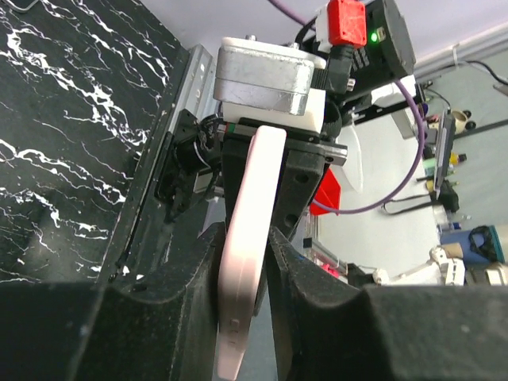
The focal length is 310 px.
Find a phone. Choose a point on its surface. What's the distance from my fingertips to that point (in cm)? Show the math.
Where the fingertips would meet: at (244, 231), depth ≈ 14.9 cm
Phone: at (251, 217), depth ≈ 11.0 cm
Ahead = object depth - fingertip depth = 11.0 - 14.9 = -3.9 cm
Right of the fingertips ≈ 0.3 cm
Down from the fingertips ≈ -0.9 cm
Total distance = sqrt(ahead^2 + right^2 + down^2) = sqrt((-3.9)^2 + 0.3^2 + (-0.9)^2) = 4.0 cm
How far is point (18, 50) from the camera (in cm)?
38.7
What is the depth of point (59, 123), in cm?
40.6
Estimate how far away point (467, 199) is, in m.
2.323
